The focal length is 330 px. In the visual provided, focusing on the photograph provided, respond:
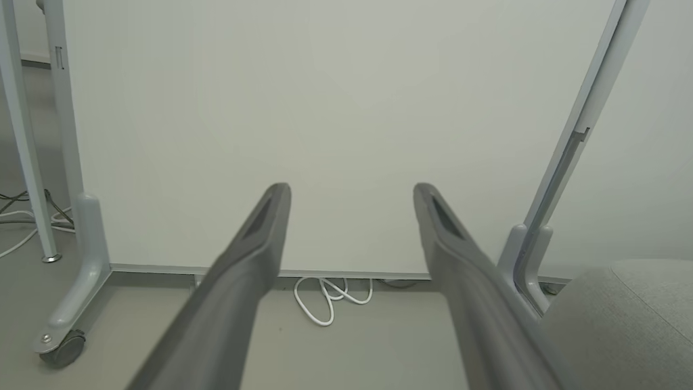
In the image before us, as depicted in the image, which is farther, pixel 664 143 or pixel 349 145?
pixel 664 143

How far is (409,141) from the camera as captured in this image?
66.5 cm

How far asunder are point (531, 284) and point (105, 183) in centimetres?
101.5

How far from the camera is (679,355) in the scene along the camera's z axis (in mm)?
387

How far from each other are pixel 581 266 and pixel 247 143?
949 mm

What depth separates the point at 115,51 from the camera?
0.533m

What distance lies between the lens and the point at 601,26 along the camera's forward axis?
0.592m

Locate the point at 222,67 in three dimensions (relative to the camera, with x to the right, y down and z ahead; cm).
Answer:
(-21.3, -22.1, 56.2)

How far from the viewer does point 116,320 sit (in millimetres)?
697

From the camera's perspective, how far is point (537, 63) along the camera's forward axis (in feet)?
2.020

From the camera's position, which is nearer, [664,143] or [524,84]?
[524,84]

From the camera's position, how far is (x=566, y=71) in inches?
24.78

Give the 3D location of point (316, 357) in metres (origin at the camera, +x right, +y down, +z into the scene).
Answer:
(-0.060, 0.328, 0.691)

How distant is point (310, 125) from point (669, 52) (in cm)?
78.8

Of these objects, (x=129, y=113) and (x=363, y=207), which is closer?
(x=129, y=113)

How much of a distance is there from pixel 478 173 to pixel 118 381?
794 millimetres

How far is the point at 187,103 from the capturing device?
0.584m
